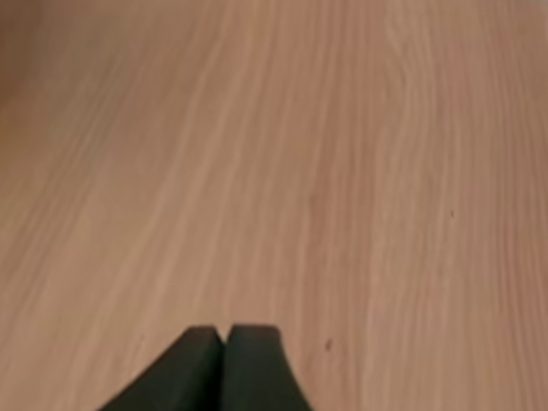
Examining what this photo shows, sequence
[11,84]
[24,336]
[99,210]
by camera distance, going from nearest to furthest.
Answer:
[24,336]
[99,210]
[11,84]

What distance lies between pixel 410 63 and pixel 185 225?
14.7 cm

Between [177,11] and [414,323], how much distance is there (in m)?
0.198

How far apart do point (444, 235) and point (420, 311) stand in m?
0.038

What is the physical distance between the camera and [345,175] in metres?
0.316

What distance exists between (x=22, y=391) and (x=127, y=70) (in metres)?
0.156

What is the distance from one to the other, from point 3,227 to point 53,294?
0.114ft

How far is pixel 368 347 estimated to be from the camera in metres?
0.260

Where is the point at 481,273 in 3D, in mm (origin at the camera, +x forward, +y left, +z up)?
(287, -74, -24)

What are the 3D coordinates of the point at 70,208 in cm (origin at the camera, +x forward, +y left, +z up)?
(28.9, 7.0, -0.1)

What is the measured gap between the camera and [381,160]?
324 millimetres

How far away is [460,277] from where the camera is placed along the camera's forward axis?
0.284 metres

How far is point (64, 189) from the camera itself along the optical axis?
11.63 inches

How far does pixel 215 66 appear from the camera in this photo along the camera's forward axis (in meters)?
0.357

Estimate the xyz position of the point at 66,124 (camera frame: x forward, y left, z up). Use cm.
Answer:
(32.0, 8.0, 3.2)

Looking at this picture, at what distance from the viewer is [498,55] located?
1.270 feet

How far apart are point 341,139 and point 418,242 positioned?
60 millimetres

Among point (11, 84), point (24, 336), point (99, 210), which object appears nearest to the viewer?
point (24, 336)

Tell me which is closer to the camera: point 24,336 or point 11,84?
point 24,336

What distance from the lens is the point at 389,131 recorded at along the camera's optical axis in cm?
33.7

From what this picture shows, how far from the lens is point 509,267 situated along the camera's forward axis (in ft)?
0.950

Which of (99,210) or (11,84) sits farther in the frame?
(11,84)
